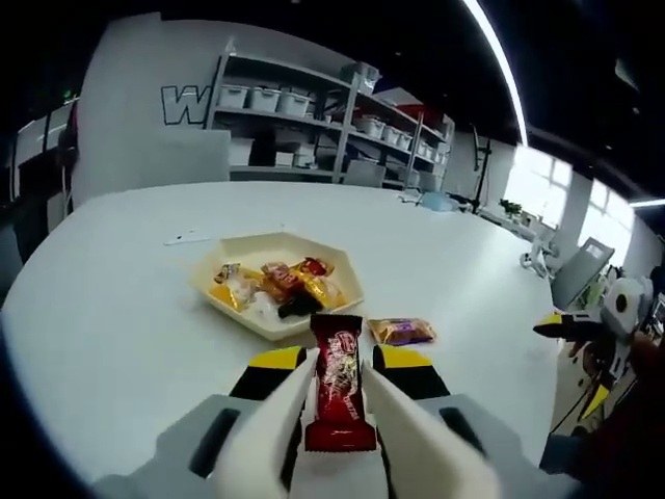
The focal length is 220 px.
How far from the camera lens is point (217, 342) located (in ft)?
0.583

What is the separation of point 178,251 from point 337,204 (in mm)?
565

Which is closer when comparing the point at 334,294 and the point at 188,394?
the point at 188,394

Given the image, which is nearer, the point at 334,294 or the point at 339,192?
the point at 334,294

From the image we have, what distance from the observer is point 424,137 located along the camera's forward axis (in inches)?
140.37

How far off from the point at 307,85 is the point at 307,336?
109.13 inches

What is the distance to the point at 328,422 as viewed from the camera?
7.2 cm

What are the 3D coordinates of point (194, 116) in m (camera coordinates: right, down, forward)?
(-1.462, -1.360, 1.581)

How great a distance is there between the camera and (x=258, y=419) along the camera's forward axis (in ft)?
0.147

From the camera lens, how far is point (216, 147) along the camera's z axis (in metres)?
0.813

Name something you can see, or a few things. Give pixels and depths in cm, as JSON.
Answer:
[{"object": "small white slip", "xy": [192, 237], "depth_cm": 34.1}, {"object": "hexagonal cream tray", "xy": [238, 247], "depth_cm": 30.3}, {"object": "purple-and-orange snack packet", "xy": [402, 331], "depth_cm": 22.0}, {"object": "red snack bar", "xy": [337, 383], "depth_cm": 9.1}]

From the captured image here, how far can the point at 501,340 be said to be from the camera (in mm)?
236

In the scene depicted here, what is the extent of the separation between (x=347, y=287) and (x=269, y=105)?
2039 millimetres

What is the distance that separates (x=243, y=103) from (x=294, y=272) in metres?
2.019

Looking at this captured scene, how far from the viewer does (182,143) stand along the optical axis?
728mm

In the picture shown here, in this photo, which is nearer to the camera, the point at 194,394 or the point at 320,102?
the point at 194,394

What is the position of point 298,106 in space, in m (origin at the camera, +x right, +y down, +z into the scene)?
(-0.384, -1.412, 1.808)

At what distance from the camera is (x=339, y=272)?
31.2 cm
